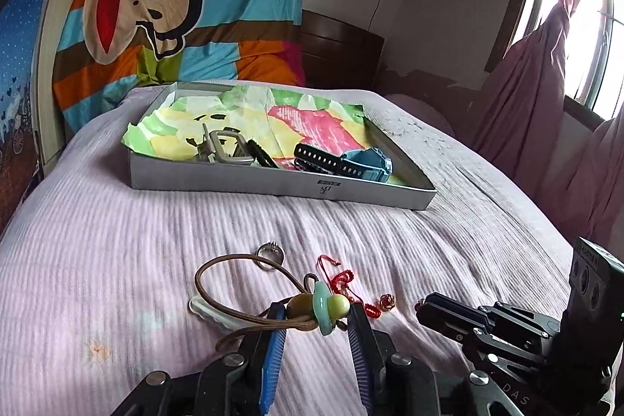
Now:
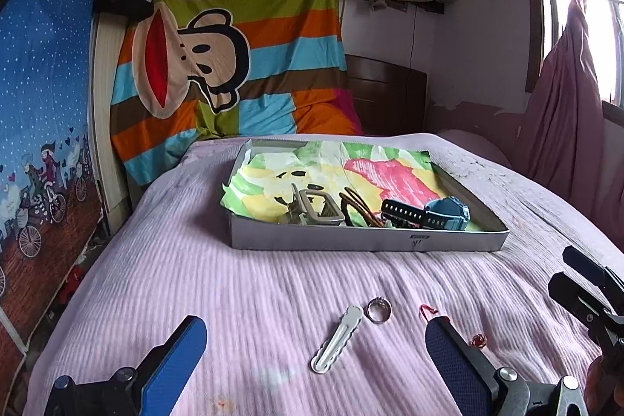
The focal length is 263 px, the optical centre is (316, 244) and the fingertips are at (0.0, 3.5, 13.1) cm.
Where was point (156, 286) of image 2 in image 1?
[50, 227]
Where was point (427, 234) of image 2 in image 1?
[338, 181]
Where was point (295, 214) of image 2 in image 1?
[203, 155]
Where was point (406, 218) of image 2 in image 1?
[320, 165]
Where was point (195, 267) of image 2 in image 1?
[88, 207]
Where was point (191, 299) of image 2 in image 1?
[79, 239]
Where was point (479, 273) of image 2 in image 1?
[396, 229]
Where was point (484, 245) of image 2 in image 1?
[406, 202]
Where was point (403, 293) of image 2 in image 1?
[301, 240]
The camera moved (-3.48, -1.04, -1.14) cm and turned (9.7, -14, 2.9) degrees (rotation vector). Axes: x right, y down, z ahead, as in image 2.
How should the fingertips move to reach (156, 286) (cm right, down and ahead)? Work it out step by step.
In image 1: (50, 227)
Lens distortion: too large to triangulate
Estimated depth ≈ 15.6 cm
Right of the camera ≈ -11.1 cm
Down from the camera ≈ 2.9 cm
From the fingertips = (right, down, depth) - fingertips = (-11.1, 2.9, 15.6) - (0.0, 3.5, 13.1) = (-11.1, -0.6, 2.5) cm
Would the fingertips close on that exact spot? no
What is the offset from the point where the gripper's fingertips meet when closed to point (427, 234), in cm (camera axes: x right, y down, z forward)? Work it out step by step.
In image 1: (338, 181)
Lens distortion: too large to triangulate
Estimated depth ≈ 24.6 cm
Right of the camera ≈ 11.1 cm
Down from the camera ≈ -1.0 cm
From the fingertips = (right, down, depth) - fingertips = (11.1, -1.0, 24.6) - (0.0, 3.5, 13.1) = (11.1, -4.5, 11.5) cm
Would the fingertips close on that exact spot? no
